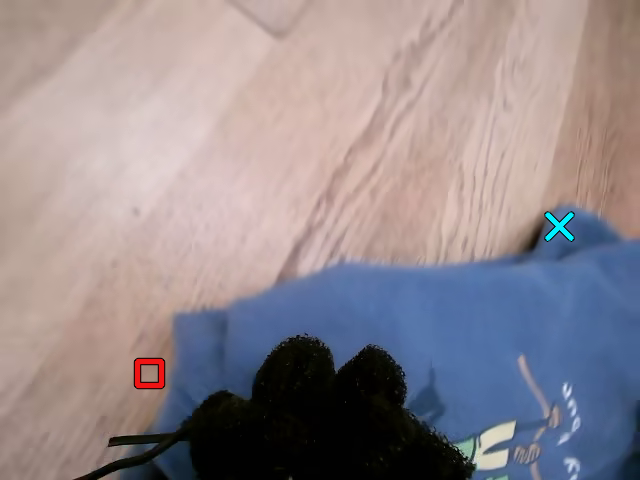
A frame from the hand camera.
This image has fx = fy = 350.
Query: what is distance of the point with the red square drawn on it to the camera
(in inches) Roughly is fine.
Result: 6 in
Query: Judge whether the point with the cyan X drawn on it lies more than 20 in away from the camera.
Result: no
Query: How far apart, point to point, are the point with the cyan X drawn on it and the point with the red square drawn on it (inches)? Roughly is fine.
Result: 10 in
